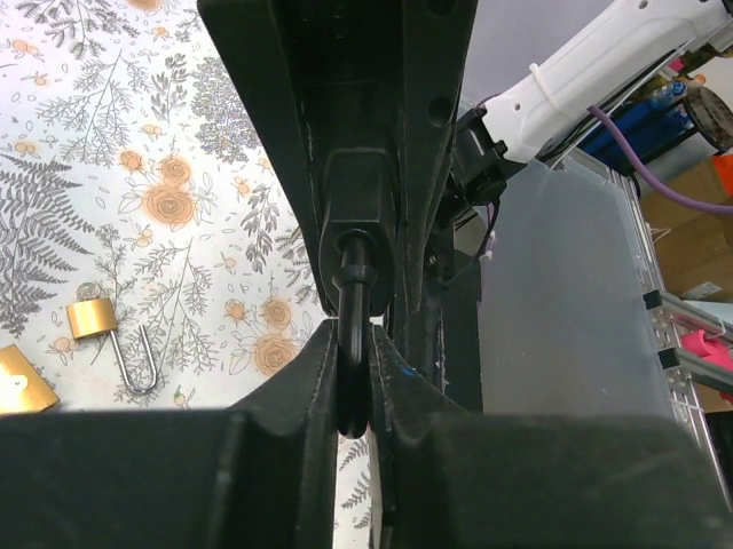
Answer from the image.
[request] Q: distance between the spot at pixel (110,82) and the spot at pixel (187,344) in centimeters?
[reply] 28.0 cm
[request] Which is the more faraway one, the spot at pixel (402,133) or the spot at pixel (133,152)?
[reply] the spot at pixel (133,152)
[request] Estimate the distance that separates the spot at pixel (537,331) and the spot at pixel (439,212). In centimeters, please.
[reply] 21.1 cm
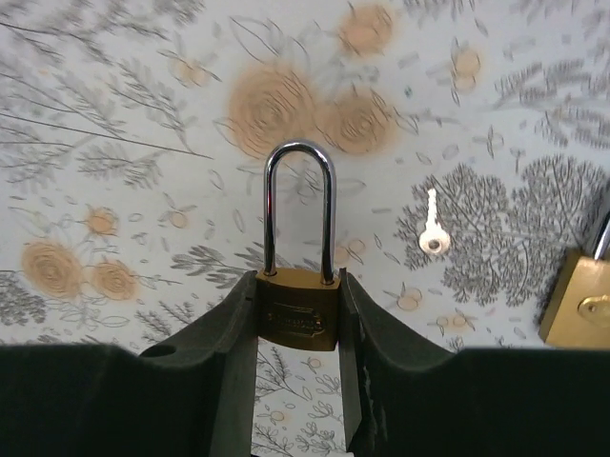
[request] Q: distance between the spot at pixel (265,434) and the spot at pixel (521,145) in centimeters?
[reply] 16.4 cm
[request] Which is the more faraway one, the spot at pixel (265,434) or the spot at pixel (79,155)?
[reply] the spot at pixel (79,155)
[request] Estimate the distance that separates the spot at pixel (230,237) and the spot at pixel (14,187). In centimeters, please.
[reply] 12.9 cm
